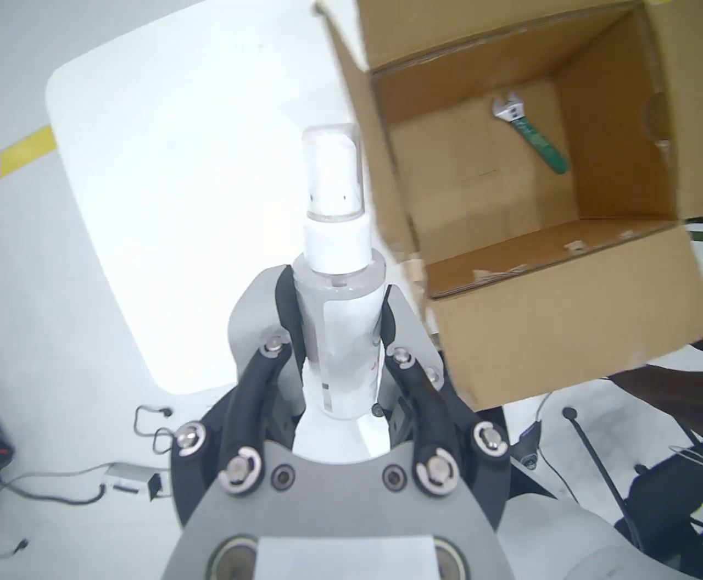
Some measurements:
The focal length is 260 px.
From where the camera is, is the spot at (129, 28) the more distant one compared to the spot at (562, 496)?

Yep

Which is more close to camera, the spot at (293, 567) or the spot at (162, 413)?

spot at (293, 567)

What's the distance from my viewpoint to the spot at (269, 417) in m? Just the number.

0.073

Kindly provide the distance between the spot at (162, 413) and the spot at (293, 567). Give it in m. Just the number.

1.534

